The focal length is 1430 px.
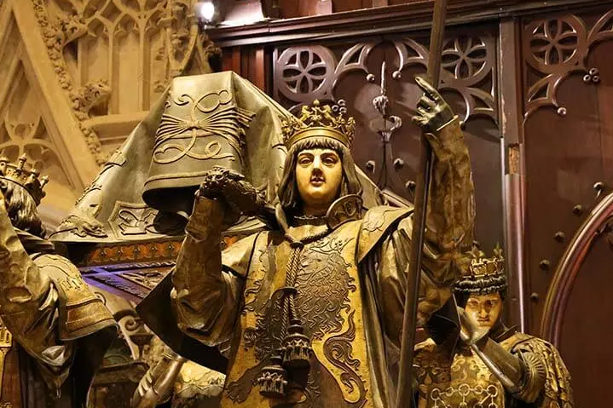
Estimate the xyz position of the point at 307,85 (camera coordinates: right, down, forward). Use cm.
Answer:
(0, -55, 665)

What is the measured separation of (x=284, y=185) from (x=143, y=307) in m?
0.52

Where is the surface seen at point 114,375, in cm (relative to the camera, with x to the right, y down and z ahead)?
(-67, 60, 497)

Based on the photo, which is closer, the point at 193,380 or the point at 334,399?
the point at 334,399

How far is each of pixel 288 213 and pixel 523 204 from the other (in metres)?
2.29

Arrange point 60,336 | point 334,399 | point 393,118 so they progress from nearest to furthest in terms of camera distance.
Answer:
point 334,399 → point 60,336 → point 393,118

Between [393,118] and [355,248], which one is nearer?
[355,248]

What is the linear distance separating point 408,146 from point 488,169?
1.31 ft

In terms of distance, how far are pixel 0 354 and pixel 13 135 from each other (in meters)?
3.09

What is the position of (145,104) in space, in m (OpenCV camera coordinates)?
(-0.80, -0.49, 7.07)

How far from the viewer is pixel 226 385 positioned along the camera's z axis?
12.3 ft

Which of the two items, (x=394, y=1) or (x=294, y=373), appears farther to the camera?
(x=394, y=1)

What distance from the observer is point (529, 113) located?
6.24 metres

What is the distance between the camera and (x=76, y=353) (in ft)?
14.5

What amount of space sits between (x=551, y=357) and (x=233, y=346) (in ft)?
5.32

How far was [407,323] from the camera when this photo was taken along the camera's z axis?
3345mm

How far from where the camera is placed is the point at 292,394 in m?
3.64

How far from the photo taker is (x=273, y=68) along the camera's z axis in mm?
6722

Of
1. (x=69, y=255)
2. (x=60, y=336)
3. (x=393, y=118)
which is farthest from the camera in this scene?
(x=393, y=118)

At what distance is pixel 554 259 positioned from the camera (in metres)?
6.04

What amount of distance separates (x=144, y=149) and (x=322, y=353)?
7.60ft

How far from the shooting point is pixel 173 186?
530 centimetres

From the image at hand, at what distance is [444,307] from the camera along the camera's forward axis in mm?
3776
